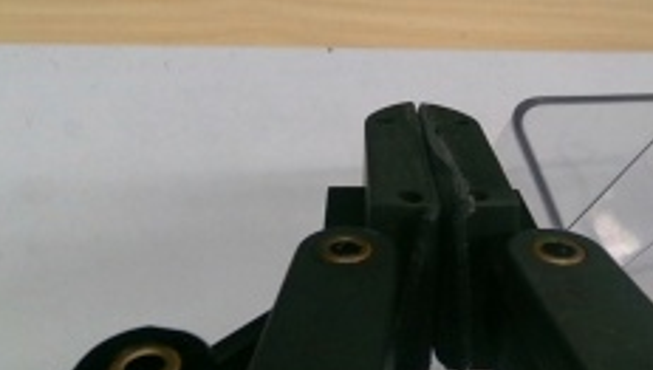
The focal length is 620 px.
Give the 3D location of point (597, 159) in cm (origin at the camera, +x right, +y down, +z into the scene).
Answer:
(11.1, -1.0, 24.1)

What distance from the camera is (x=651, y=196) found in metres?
0.235

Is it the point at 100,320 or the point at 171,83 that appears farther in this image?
the point at 171,83

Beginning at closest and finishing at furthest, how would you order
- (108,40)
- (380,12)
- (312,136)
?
1. (312,136)
2. (108,40)
3. (380,12)

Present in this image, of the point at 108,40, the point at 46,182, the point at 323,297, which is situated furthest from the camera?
the point at 108,40

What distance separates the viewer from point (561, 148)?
24.2 cm

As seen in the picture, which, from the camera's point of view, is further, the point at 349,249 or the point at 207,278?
the point at 207,278

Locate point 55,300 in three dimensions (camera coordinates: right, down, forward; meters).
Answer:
(-0.078, 0.033, 0.187)

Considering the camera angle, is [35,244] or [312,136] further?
[312,136]

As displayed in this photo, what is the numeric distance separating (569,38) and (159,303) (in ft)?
0.792

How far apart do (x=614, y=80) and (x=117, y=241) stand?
0.716 feet

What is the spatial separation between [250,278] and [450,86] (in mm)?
118

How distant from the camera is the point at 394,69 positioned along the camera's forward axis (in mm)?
254

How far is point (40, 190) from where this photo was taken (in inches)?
8.07

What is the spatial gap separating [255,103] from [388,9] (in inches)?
4.12

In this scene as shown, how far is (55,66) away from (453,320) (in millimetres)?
199

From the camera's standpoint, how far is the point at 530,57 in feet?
0.881

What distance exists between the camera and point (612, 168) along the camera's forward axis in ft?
0.787

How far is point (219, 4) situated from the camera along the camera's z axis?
0.289 meters

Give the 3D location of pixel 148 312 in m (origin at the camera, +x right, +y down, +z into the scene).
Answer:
(-0.052, 0.037, 0.188)

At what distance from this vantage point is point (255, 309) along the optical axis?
193mm

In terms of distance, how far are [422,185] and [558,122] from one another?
181mm

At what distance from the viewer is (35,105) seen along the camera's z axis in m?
0.222
